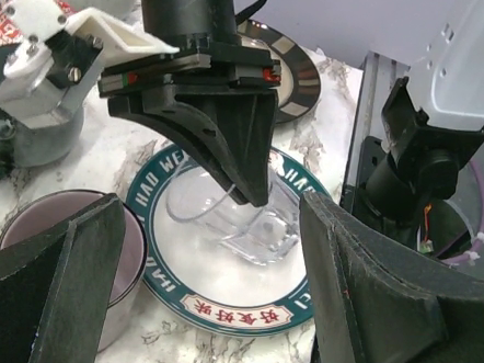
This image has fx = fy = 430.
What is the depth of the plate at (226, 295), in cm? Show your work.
Real size ≈ 17.4 cm
Edges: (129, 192), (296, 325)
Size in the image = √((296 - 129)² + (325 - 192)²) = 213 px
Distance = focal length · real size / size in the image = 430 · 17.4 / 213 = 35.1 cm
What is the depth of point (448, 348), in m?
0.053
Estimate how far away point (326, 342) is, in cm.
11.1
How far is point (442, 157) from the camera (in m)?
0.358
